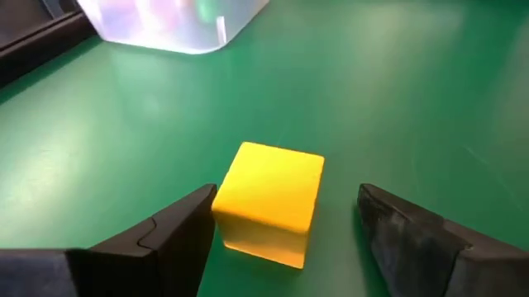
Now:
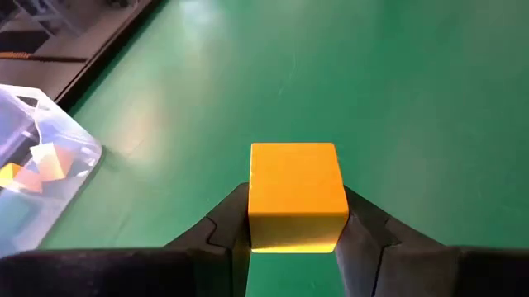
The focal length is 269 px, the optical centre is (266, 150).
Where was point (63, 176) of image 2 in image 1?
out of view
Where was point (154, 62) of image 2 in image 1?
out of view
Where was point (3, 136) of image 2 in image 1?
out of view
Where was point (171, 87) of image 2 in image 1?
out of view
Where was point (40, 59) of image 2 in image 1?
out of view
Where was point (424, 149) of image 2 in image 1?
out of view
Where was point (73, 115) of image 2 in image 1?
out of view
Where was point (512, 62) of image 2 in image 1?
out of view
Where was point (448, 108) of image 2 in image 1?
out of view
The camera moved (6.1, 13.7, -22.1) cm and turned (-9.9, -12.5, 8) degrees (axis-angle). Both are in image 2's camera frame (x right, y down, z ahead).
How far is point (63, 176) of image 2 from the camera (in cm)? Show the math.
In image 1: out of view, so can't triangulate
Depth by eye ≈ 26.6 cm
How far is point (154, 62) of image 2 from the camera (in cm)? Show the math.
In image 1: out of view, so can't triangulate
Depth by eye ≈ 35.6 cm
